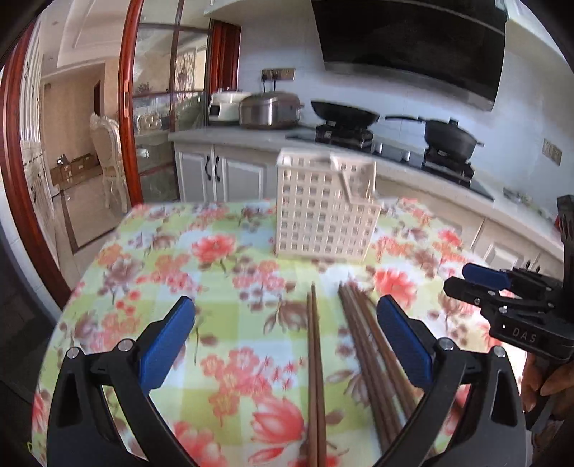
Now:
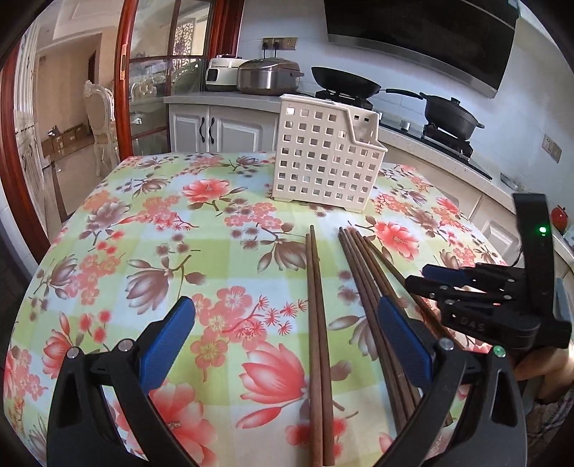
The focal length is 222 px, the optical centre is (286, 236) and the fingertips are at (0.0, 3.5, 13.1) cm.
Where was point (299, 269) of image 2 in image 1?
[300, 329]
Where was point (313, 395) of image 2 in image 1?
[310, 437]
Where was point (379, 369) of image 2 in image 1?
[369, 414]
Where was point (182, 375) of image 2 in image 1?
[202, 421]
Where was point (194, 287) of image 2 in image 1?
[208, 349]
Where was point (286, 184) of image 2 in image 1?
[288, 243]
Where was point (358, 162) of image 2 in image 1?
[355, 220]
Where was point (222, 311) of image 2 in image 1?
[234, 370]
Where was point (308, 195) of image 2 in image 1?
[309, 252]
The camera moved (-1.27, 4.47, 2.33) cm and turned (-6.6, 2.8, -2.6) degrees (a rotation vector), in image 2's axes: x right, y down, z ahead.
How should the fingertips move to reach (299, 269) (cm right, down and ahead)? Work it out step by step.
In image 1: (300, 329)
Lens distortion: too large to triangulate
Estimated depth ≈ 22.4 cm
Right of the camera = (x - centre x) · depth / focal length = (299 - 286) · 22.4 / 222 = 1.3 cm
Down from the camera = (y - centre y) · depth / focal length = (269 - 236) · 22.4 / 222 = 3.3 cm
From the fingertips = (right, down, depth) - fingertips = (1.3, 3.3, 22.4) - (0.0, 3.5, 13.1) = (1.3, -0.2, 9.3) cm
If I closed now, would that point be between the fingertips? no
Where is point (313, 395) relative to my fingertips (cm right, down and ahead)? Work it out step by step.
In image 1: (310, 437)
Lens distortion: large, but it has little effect on this depth
With the camera's turn undone = (310, 437) rotated by (6.6, -2.8, 2.6) degrees = (290, 395)
Parallax in x = 290 - 313 = -23 px
Pixels from centre = 290 - 286 = 4 px
Depth = (focal length · move right - pixels from centre · move ahead) / parallax = (222 · (-1.27) - 4 · 2.33) / (-23) = (-281.94 - 9.32) / (-23) = -291.26 / (-23) = 12.7 cm
Right of the camera ≈ 1.9 cm
Down from the camera ≈ 11.3 cm
From the fingertips = (right, down, depth) - fingertips = (1.9, 11.3, 12.7) - (0.0, 3.5, 13.1) = (1.9, 7.8, -0.4) cm
If I closed now, would that point be between the fingertips? no
